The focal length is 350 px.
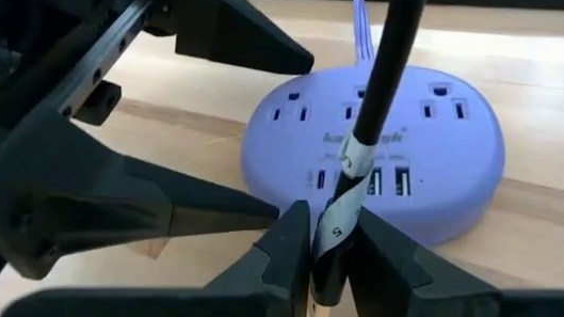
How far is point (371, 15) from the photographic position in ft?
0.83

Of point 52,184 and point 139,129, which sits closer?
point 52,184

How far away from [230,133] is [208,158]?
2.0 cm

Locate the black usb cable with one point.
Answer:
(384,84)

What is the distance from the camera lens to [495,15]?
0.727 ft

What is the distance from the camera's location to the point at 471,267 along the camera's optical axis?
0.13 m

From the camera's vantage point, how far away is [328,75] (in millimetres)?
173

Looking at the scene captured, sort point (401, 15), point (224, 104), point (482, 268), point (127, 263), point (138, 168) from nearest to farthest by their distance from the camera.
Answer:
1. point (401, 15)
2. point (138, 168)
3. point (482, 268)
4. point (127, 263)
5. point (224, 104)

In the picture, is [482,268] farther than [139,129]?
No

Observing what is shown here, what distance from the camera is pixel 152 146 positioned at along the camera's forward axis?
211 mm

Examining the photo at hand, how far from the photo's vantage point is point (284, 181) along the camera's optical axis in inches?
5.45

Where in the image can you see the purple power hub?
(384, 159)

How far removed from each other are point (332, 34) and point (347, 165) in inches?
7.49

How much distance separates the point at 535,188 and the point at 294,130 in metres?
0.11

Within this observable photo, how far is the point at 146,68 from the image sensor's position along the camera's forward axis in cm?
26.7

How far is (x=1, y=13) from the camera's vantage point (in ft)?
0.36

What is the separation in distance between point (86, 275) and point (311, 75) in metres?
0.14

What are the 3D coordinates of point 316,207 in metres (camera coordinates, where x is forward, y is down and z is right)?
(0.128, 0.018, 0.013)

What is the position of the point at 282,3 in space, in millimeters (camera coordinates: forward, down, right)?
(291, -130, 0)
